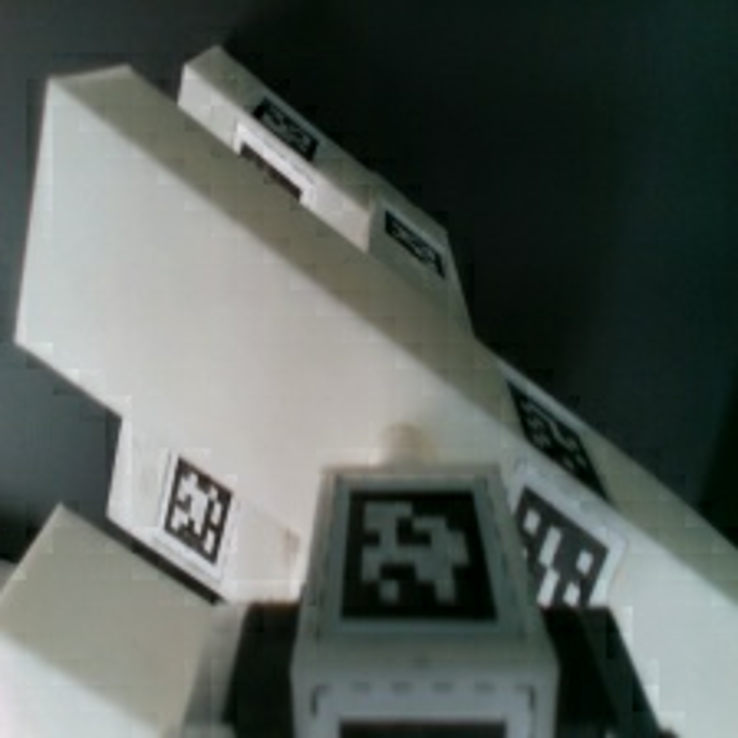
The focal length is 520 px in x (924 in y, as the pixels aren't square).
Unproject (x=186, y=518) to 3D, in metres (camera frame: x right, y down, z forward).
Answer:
(-0.067, 0.031, 0.186)

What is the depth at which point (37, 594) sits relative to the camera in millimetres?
124

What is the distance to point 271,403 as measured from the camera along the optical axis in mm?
102

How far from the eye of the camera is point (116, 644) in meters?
0.127

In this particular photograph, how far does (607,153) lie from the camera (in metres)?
0.190

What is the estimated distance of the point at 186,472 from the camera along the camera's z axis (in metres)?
0.183

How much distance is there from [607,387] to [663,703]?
0.341 ft

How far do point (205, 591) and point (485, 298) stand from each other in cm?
13.7

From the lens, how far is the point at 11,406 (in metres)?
0.214

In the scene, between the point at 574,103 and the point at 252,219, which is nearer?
the point at 252,219

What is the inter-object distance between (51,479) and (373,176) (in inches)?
6.09

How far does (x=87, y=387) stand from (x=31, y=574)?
0.044 meters

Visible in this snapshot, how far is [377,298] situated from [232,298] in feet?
0.098

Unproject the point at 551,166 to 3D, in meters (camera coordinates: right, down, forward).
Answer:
(0.065, -0.041, 0.191)

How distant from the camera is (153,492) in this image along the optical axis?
0.185 m

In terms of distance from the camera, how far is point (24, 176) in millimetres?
196

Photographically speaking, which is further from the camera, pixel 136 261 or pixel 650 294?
pixel 650 294

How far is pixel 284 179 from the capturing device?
6.42 inches

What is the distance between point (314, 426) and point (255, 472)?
1.3 cm

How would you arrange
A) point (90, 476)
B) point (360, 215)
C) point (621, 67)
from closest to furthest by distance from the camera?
1. point (360, 215)
2. point (621, 67)
3. point (90, 476)

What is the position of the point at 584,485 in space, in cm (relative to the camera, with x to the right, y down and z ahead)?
(4.3, 1.4, 10.6)

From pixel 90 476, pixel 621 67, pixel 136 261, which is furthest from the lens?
pixel 90 476

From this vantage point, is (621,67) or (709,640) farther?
(621,67)
